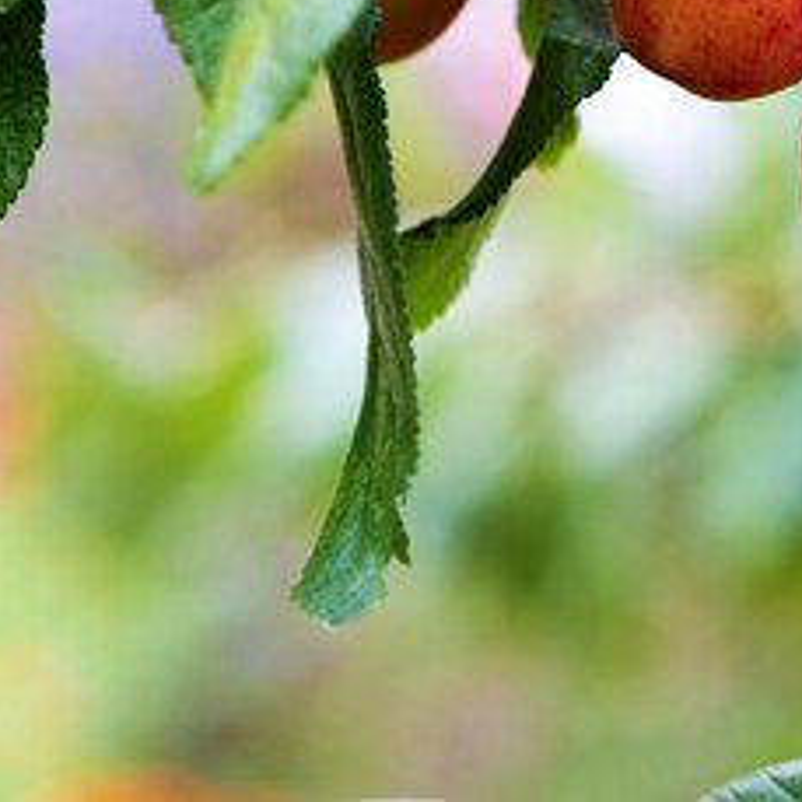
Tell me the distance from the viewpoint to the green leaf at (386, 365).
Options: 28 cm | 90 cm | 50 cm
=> 50 cm
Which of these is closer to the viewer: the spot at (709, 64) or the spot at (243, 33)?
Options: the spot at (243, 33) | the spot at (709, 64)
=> the spot at (243, 33)
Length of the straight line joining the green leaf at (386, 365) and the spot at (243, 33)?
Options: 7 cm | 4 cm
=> 7 cm
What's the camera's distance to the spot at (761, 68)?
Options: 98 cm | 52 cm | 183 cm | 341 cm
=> 52 cm
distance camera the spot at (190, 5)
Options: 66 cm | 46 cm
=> 46 cm
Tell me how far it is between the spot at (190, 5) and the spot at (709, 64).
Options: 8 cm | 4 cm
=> 8 cm
